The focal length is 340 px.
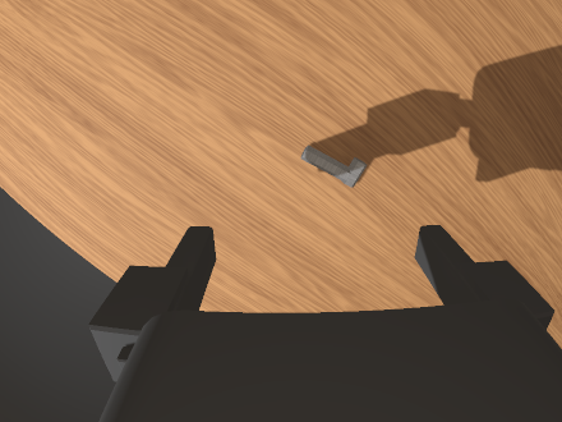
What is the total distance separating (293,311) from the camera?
25.1 cm

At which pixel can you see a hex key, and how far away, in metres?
[335,166], 0.196 metres

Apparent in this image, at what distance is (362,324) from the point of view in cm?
6.2

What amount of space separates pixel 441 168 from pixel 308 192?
8.9 cm

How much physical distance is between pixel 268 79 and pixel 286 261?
0.122 m

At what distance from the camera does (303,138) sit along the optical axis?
199 mm

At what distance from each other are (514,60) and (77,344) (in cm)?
175.1

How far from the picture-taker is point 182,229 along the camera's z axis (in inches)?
9.01

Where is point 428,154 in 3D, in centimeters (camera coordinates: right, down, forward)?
(9.3, -3.6, 19.7)

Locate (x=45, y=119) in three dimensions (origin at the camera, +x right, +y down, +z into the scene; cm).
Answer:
(-17.6, -6.9, 20.2)

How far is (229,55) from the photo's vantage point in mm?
182

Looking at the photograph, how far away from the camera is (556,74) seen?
16.5 cm

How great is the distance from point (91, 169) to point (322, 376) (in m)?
0.227

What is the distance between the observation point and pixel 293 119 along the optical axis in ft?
0.641

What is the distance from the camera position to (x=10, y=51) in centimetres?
18.1
